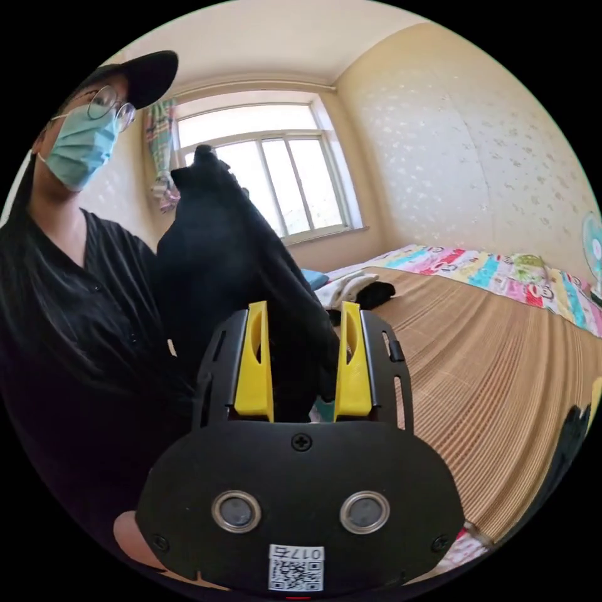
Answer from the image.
### What distance separates the spot at pixel (241, 158) from the spot at pixel (357, 228) in feet? Return JSON.
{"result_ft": 5.5}

### Guess how far the spot at pixel (357, 228) is from the lens. Give it in feet. Return JSON.
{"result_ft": 6.7}

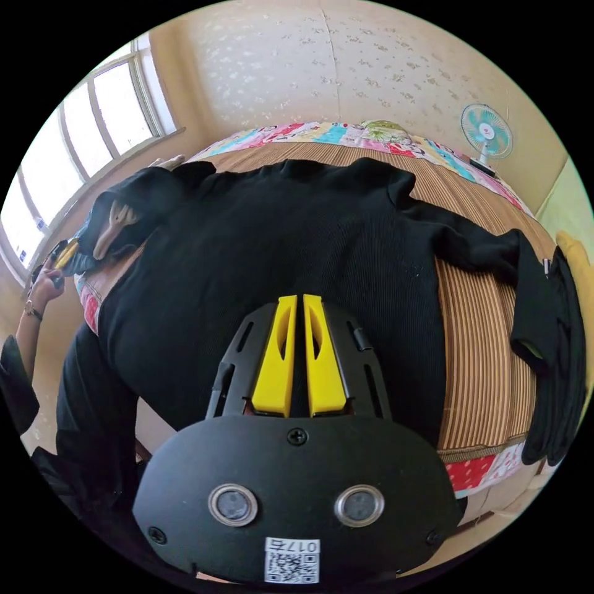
### What distance separates the spot at pixel (325, 179) from the spot at pixel (190, 356) in feet? Return JSON.
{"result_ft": 1.3}

### Guess how far the spot at pixel (325, 179) is from the lens. Give it in feet. Return JSON.
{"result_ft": 1.0}

